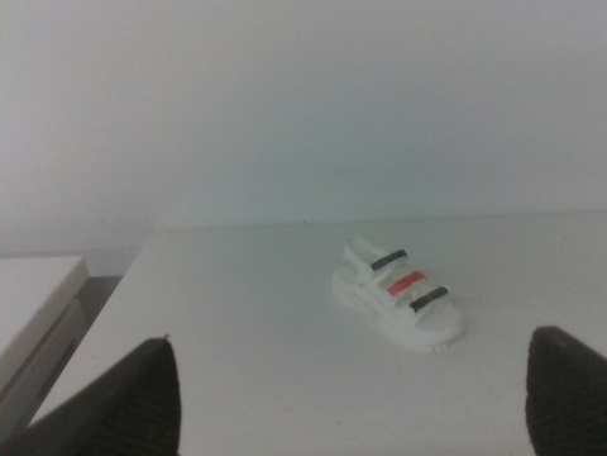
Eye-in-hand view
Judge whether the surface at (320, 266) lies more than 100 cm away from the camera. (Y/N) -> N.
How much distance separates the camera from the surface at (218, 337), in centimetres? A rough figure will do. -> 46 cm.
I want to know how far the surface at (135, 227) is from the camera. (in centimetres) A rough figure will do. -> 69 cm.
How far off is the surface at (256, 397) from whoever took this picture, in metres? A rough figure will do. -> 0.39 m.
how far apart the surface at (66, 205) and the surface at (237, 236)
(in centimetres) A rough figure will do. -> 20 cm.
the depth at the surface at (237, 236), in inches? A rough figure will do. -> 25 in.
